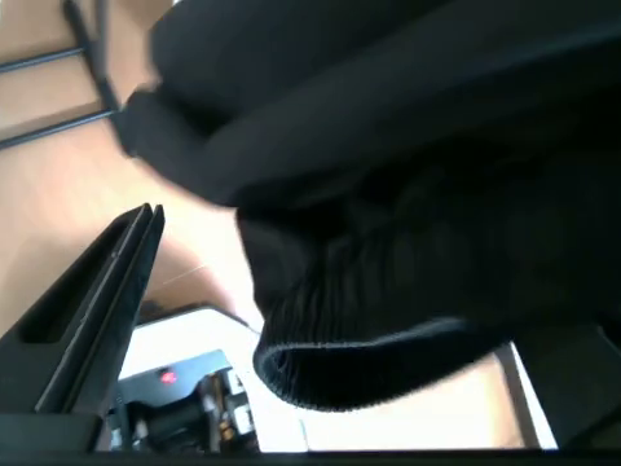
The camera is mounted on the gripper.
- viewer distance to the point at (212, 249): 120 cm
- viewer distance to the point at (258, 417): 98 cm
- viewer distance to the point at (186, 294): 116 cm
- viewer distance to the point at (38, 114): 98 cm
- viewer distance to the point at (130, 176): 109 cm
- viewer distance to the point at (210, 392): 98 cm
